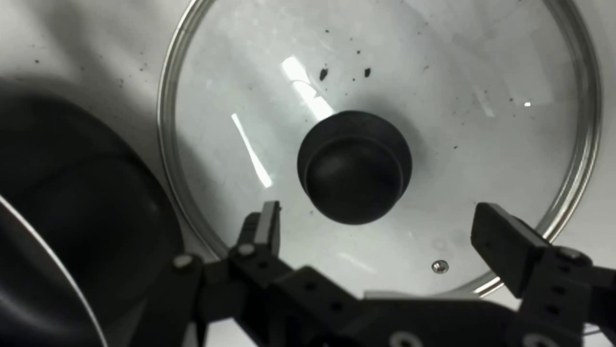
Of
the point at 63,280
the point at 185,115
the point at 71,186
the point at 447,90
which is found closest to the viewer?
the point at 71,186

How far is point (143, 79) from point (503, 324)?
229mm

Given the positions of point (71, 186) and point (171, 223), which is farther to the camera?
point (171, 223)

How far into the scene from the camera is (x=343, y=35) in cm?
19.8

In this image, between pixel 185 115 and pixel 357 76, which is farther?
pixel 185 115

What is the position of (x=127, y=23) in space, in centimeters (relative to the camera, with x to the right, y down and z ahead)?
(-11.0, -9.2, 21.5)

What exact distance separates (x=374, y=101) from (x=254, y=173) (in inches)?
3.55

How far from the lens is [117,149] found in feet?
0.689

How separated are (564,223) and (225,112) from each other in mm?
213

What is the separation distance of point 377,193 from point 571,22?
13.1 cm

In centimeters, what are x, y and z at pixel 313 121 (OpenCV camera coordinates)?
(0.3, -3.3, 21.7)

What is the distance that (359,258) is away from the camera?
0.245 metres

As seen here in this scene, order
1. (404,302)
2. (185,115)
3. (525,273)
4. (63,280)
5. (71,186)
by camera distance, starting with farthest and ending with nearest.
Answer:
(63,280) > (185,115) > (71,186) > (525,273) > (404,302)

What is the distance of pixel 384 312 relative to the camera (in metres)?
0.081

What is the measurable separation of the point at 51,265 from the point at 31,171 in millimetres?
188

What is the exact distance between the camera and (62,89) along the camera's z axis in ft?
0.780

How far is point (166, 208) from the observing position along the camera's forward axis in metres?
0.229

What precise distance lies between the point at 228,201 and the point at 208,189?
1.6 cm

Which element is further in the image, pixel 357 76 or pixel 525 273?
pixel 357 76

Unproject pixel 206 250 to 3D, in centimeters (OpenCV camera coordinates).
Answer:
(-7.6, 5.7, 26.4)

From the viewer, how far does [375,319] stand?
78 mm

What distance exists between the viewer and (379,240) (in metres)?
0.238

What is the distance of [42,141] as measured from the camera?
173 mm
